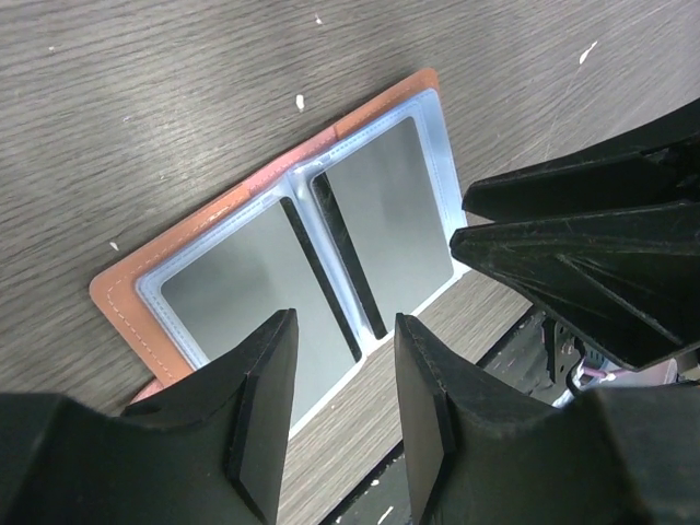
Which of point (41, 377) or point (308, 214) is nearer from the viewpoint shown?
point (41, 377)

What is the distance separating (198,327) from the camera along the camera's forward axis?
161 millimetres

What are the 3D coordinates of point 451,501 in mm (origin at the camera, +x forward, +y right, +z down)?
(67, 15, 34)

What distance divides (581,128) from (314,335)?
251 mm

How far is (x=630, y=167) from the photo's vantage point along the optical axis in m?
0.157

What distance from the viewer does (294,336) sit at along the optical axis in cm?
13.9

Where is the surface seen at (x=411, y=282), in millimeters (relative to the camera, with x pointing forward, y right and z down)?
(227, 30, 10)

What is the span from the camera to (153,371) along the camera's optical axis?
15.5 centimetres

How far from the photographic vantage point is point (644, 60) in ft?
1.224

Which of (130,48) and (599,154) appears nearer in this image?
(130,48)

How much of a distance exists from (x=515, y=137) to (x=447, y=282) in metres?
0.098

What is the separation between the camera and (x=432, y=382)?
8.8 centimetres

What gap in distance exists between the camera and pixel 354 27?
0.180 m

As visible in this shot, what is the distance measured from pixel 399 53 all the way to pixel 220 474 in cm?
18.2

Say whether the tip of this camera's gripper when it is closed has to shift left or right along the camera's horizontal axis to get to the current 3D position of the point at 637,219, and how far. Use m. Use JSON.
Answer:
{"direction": "right", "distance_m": 0.088}

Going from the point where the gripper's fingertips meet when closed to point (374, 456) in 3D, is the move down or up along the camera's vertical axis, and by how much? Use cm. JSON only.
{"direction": "down", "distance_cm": 8.6}

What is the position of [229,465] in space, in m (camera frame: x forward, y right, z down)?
(0.067, -0.017, 0.029)

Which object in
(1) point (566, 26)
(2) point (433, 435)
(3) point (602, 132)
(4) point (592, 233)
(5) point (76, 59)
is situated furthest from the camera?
(3) point (602, 132)

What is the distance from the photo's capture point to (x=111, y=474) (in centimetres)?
4.1

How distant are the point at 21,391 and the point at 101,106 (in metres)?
0.083

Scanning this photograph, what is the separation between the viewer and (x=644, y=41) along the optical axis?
36.4 centimetres

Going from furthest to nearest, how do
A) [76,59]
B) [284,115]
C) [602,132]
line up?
[602,132] > [284,115] > [76,59]

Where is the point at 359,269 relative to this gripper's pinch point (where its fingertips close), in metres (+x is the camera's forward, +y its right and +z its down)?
(0.053, 0.006, -0.016)

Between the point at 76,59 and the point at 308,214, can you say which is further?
the point at 308,214

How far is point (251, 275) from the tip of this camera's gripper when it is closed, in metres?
0.041

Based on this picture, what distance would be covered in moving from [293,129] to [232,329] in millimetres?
76

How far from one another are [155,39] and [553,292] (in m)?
0.155
